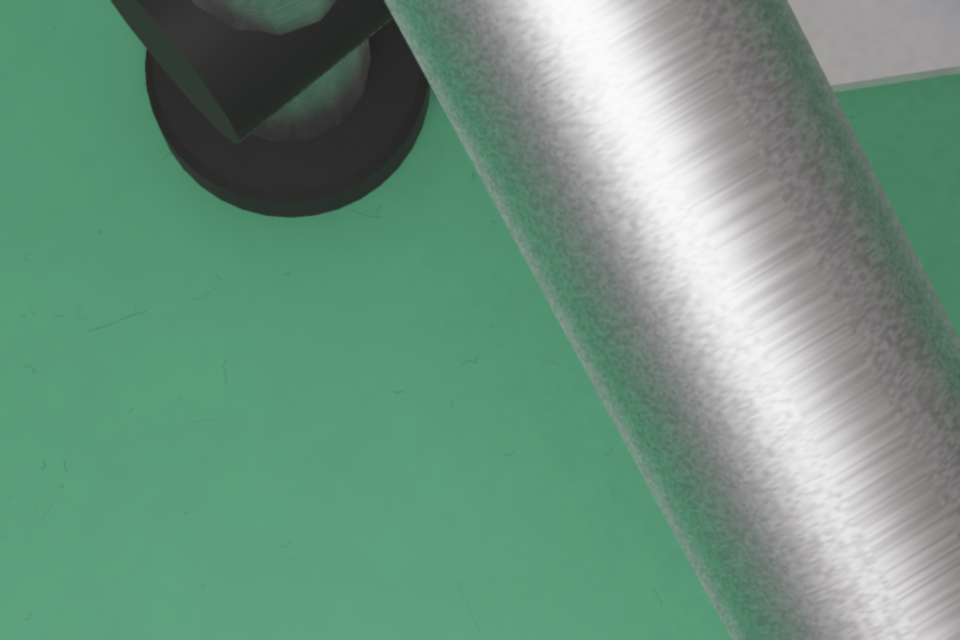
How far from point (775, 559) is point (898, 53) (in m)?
0.657

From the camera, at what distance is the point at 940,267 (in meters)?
1.140

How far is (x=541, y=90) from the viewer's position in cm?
49.7

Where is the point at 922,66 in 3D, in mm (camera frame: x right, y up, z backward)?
(189, 108, -1145)

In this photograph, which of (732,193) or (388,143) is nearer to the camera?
(732,193)

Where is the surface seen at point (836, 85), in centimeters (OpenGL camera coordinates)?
(15.3, 10.0, -114.5)

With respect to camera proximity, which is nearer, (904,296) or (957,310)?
(904,296)

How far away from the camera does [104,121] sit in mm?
1152

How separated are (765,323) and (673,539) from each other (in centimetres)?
62.0

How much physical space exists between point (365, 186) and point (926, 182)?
241mm

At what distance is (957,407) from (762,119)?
0.071m

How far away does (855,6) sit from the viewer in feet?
3.773

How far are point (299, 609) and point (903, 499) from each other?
62.3 cm

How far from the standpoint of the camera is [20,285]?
1.138 metres

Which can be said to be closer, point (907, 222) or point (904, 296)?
point (904, 296)

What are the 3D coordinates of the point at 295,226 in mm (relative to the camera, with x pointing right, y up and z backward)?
(-79, 40, -1143)

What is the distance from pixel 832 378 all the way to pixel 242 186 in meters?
0.628

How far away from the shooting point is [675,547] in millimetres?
1117

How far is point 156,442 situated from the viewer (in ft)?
3.692

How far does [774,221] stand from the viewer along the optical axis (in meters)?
0.503

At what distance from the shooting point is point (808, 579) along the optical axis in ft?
1.705
